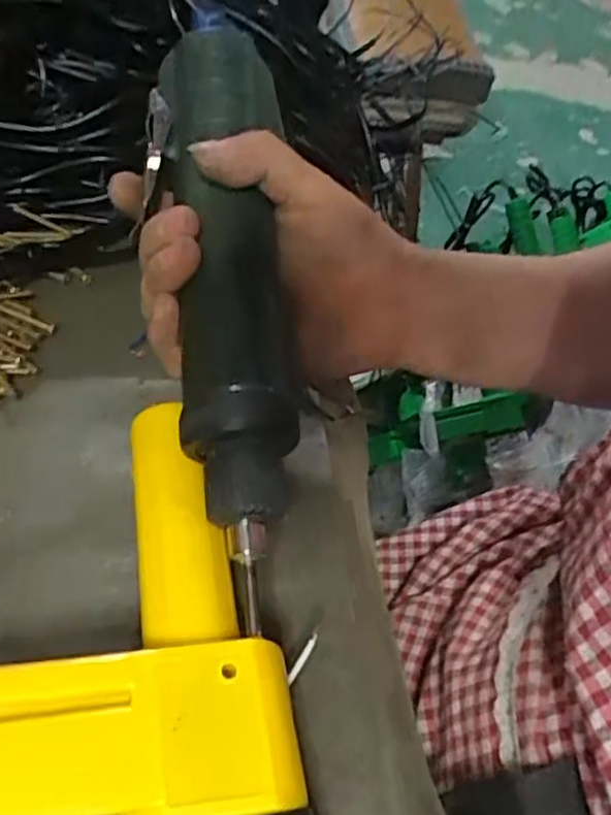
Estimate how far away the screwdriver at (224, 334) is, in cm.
26.4
